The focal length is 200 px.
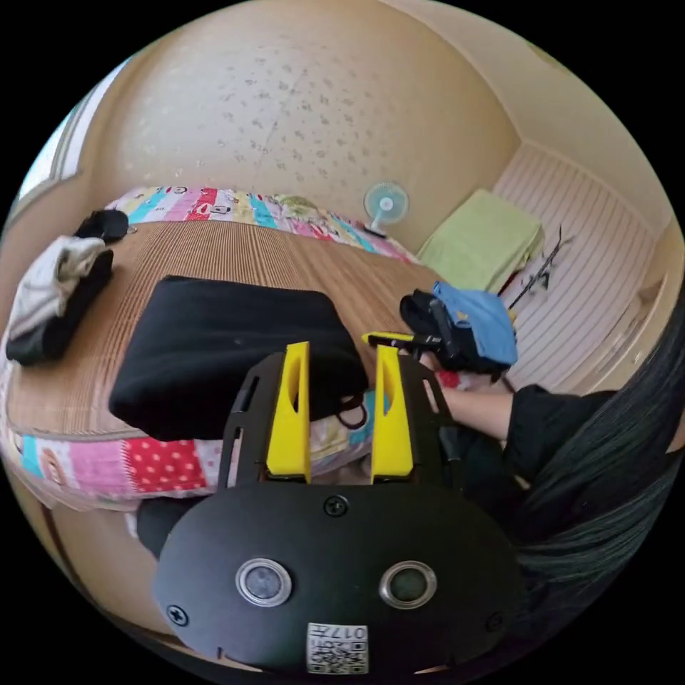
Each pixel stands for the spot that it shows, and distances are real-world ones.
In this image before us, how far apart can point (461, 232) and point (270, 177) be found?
7.213ft

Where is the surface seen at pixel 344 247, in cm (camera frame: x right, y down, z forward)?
(-0.9, -59.3, 105.7)

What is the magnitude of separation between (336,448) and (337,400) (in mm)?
85

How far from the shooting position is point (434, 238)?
226.2 centimetres

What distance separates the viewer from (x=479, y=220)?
1818 mm

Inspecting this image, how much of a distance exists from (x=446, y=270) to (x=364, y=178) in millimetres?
1422

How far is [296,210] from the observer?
118.9cm

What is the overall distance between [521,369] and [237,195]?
148.38 inches

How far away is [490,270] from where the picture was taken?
1.794 meters

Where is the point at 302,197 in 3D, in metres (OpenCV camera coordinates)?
(-0.384, -1.354, 1.442)

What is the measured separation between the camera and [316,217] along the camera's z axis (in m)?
1.278

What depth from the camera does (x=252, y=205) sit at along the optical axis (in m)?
1.020

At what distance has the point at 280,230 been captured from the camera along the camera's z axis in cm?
87.8

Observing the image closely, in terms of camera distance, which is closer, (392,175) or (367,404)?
(367,404)

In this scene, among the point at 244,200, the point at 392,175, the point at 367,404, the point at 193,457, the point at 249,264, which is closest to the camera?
the point at 193,457

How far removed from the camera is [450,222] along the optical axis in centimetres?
208.3

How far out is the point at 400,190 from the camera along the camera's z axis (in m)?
1.342

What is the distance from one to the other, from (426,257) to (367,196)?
1.262 m

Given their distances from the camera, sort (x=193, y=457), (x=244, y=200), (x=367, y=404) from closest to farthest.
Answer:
(x=193, y=457) < (x=367, y=404) < (x=244, y=200)

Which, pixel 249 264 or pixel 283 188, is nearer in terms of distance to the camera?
pixel 249 264

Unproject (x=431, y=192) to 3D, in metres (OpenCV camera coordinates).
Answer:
(0.971, -1.821, 1.755)

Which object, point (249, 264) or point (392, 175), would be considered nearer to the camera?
point (249, 264)

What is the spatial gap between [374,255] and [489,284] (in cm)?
154.1
